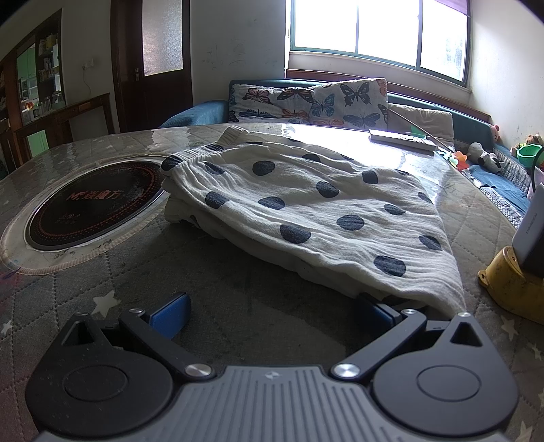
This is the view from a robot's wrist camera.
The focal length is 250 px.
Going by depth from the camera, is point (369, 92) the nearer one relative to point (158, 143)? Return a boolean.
False
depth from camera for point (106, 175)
About 34.2 cm
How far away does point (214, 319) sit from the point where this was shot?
About 14.7 cm
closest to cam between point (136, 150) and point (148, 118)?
Point (136, 150)
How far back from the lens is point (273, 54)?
About 162.9 cm
